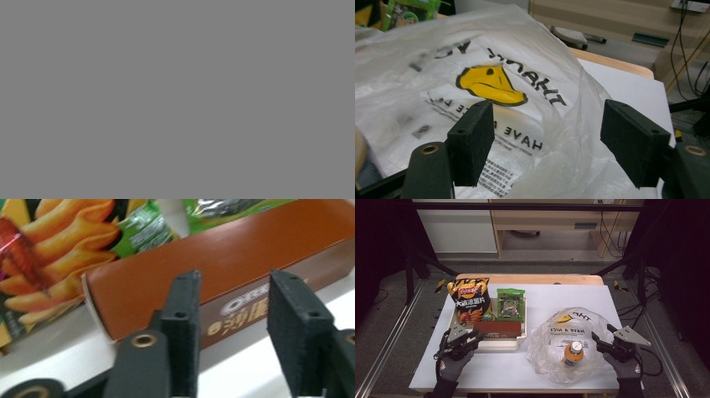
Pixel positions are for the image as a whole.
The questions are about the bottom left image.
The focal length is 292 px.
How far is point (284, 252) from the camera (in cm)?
17.0
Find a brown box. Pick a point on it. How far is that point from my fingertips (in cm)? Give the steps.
Where the fingertips would meet: at (231, 282), depth ≈ 11.2 cm
Brown box: at (243, 251), depth ≈ 16.8 cm
Forward = object depth − fingertip depth = 16.8 − 11.2 = 5.6 cm
Right of the fingertips ≈ 1.2 cm
Down from the fingertips ≈ -1.7 cm
Distance = √(forward² + right² + down²) = √(5.6² + 1.2² + (-1.7)²) = 6.0 cm
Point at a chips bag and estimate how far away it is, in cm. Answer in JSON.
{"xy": [21, 218], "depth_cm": 13.9}
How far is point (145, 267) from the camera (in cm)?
15.5
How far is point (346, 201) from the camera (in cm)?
20.7
